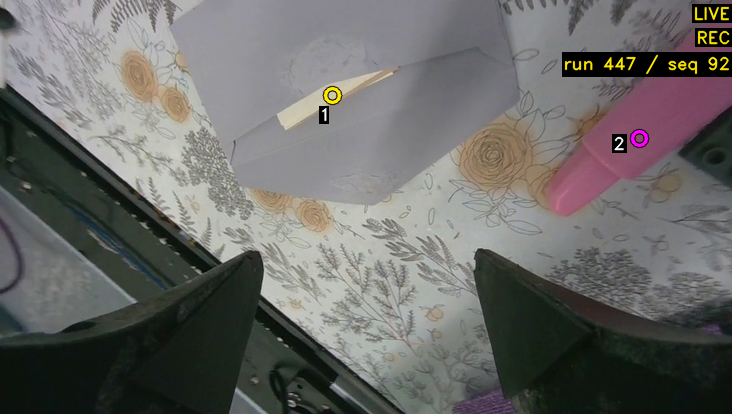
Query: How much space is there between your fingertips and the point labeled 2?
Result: 13.3 cm
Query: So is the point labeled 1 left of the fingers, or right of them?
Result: Left
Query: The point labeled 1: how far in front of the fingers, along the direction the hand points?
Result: 13.4 cm
